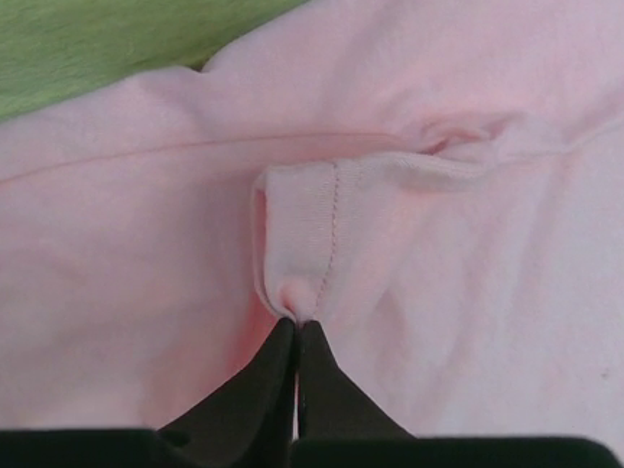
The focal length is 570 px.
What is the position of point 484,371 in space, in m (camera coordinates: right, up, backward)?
(0.066, -0.053, -0.213)

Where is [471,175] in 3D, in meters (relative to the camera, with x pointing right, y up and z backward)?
(0.053, 0.019, -0.189)

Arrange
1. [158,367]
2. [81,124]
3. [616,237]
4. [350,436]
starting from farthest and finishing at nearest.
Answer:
[616,237] → [158,367] → [81,124] → [350,436]

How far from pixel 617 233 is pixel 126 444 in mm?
220

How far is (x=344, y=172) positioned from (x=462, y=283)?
6.4 cm

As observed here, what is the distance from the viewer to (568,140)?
0.650 feet

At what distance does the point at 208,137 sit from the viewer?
6.81 inches

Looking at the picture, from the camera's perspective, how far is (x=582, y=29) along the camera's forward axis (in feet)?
0.621

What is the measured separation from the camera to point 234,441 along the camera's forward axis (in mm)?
72

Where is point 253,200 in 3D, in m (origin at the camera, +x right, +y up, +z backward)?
(-0.018, 0.010, -0.175)

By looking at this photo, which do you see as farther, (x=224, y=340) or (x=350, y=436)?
(x=224, y=340)

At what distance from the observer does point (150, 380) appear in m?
0.185

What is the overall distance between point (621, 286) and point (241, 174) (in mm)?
154

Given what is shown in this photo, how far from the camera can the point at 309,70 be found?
0.571ft

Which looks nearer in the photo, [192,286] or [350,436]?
[350,436]

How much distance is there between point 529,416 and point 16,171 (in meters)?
0.204

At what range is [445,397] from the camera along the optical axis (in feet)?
0.695

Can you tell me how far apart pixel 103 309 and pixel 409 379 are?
0.110 metres

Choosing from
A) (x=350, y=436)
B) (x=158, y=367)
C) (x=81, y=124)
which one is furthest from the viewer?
(x=158, y=367)

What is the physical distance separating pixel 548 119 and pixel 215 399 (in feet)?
0.513

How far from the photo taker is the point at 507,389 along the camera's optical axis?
0.713ft

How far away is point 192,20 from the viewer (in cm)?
16.5

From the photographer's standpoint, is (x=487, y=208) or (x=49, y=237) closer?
(x=49, y=237)
